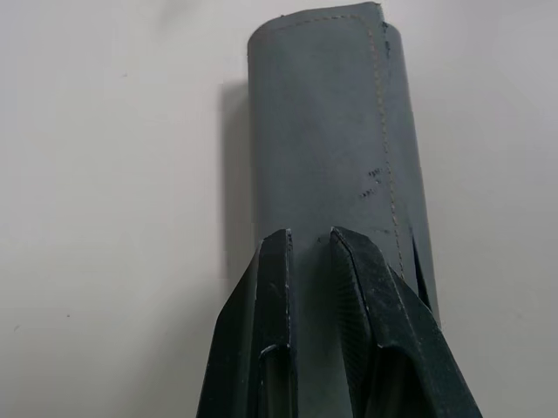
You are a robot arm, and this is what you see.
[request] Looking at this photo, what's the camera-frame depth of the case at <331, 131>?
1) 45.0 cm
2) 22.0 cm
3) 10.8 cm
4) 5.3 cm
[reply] 3
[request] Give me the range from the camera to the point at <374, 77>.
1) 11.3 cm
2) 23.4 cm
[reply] 1
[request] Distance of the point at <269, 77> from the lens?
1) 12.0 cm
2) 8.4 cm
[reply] 1
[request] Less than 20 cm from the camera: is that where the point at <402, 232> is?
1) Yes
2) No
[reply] 1
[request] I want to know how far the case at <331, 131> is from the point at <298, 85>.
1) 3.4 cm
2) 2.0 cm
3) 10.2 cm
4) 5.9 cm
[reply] 2
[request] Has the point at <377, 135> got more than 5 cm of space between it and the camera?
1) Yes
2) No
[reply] 1
